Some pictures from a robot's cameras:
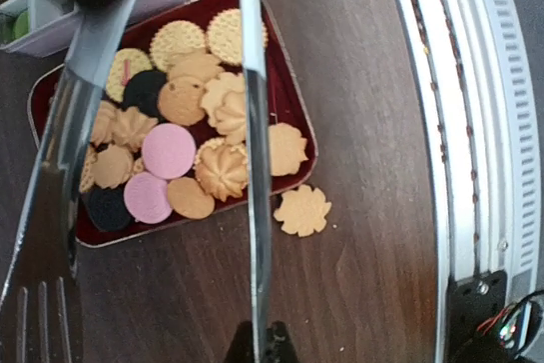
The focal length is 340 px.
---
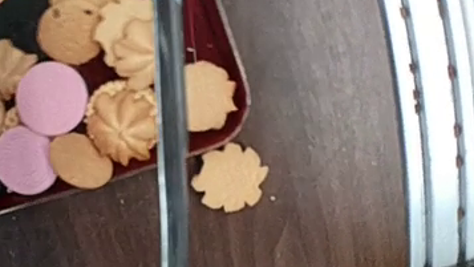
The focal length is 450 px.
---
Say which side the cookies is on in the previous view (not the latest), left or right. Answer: left
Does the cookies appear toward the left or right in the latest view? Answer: left
